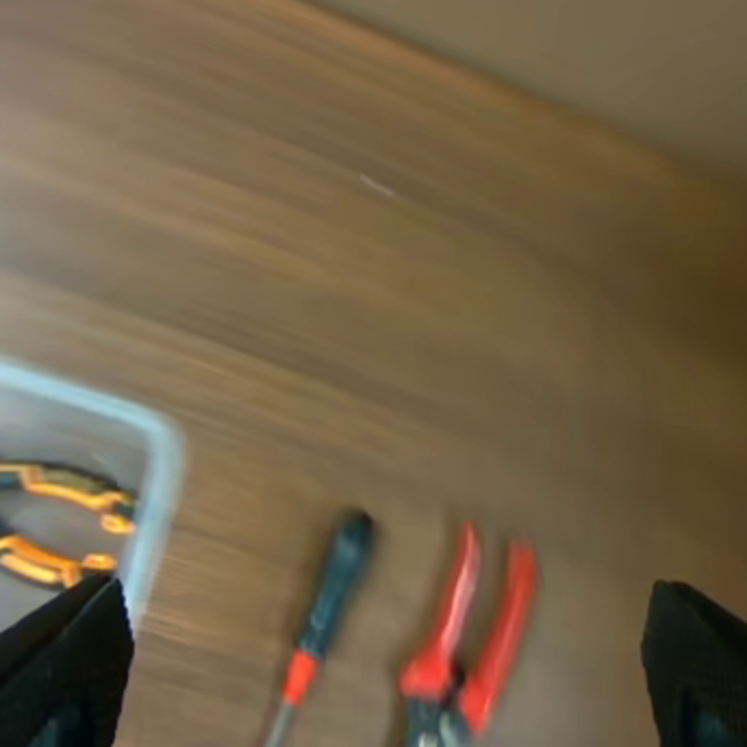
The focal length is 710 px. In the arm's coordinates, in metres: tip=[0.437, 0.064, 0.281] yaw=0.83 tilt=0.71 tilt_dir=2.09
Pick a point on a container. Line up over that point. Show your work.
Container: at (122, 433)
Where the gripper would land: (252, 546)
Gap right in the image ≈ -0.070 m
Gap up in the image ≈ 0.057 m
Image right, in the arm's axes = (cos(yaw), sin(yaw)) = (cos(0.83), sin(0.83)) = (0.675, 0.738)
Image up, in the arm's axes = (-sin(yaw), cos(yaw)) = (-0.738, 0.675)
Move = gap right * image right + gap up * image up = -0.070 * (0.675, 0.738) + 0.057 * (-0.738, 0.675) = (-0.089, -0.013) m
Target = tip + move = (0.437, 0.064) + (-0.089, -0.013) = (0.348, 0.051) m
Length of the move = sqrt((-0.089)^2 + (-0.013)^2) = 0.090 m
Lined up before moving (within 0.02 m)? 0.090 >= 0.02, so no
